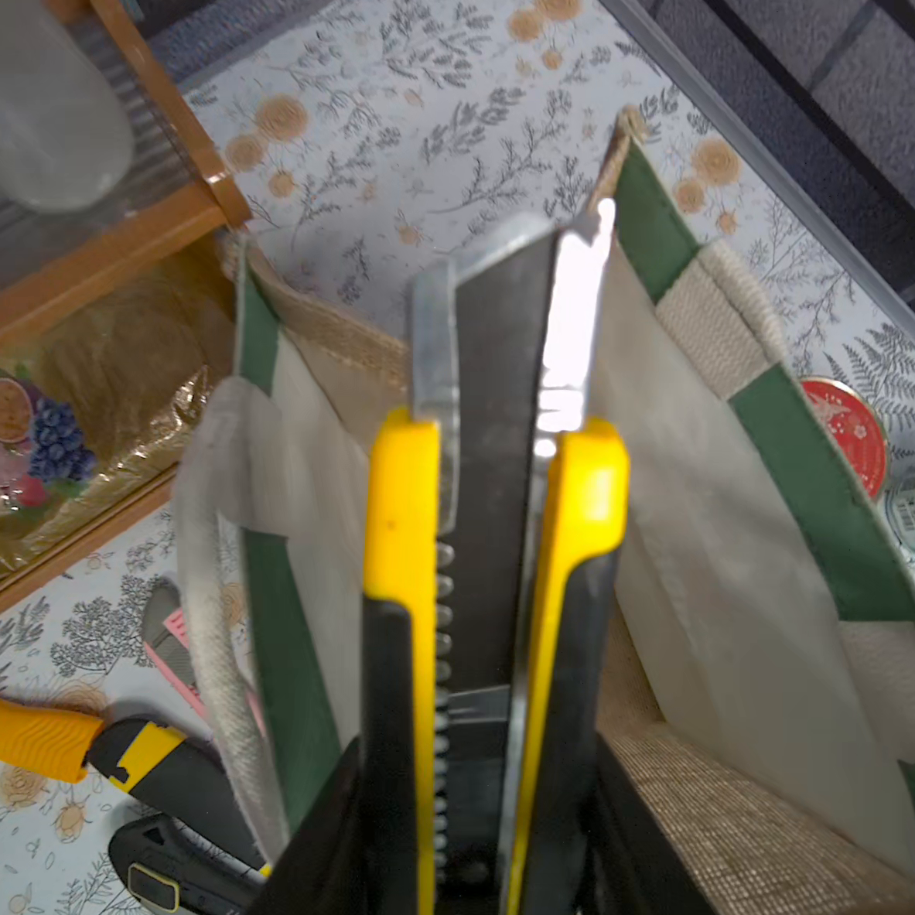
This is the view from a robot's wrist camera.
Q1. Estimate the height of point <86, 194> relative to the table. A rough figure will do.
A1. Relative to the table, the height of point <86, 194> is 16 cm.

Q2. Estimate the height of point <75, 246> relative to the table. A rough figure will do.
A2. Point <75, 246> is 16 cm above the table.

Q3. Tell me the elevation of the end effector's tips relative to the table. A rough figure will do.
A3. To bring its tips level with the table, the hand must descend 27 cm.

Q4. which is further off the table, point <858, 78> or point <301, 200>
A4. Of point <858, 78> and point <301, 200>, point <858, 78> is higher.

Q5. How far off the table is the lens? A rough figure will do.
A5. The lens's height over the table is 37 cm.

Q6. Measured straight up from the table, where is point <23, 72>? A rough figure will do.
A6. Point <23, 72> is 21 cm above the table.

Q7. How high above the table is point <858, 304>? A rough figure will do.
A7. Relative to the table, the height of point <858, 304> is 0 cm.

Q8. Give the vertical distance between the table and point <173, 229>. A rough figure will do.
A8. Point <173, 229> is 16 cm above the table.

